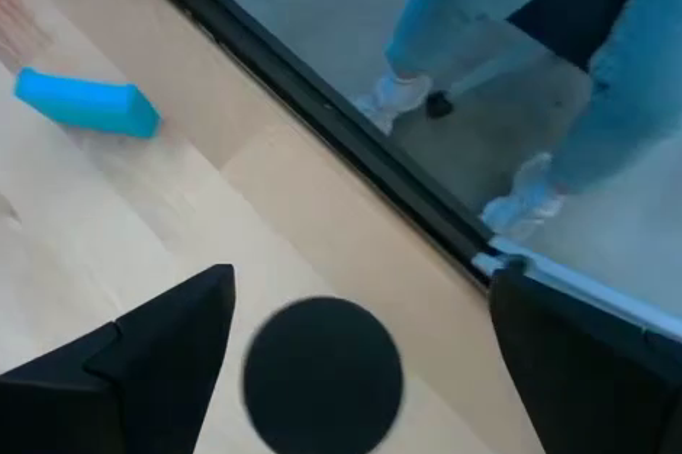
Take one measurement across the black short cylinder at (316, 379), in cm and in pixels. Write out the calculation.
Actual span ~ 4.4 cm
Edges: (243, 379), (402, 379)
Span in the image = 402 - 243 = 159 px
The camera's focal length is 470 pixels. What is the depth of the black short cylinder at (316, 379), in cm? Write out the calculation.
Depth = focal length * actual span / span in the image = 470 * 4.4 / 159 = 13.0 cm
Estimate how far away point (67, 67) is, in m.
0.275
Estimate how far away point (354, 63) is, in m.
0.265
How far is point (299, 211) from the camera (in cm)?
24.6
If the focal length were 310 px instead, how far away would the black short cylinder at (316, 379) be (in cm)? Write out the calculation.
Depth = focal length * actual span / span in the image = 310 * 4.4 / 159 = 8.6 cm
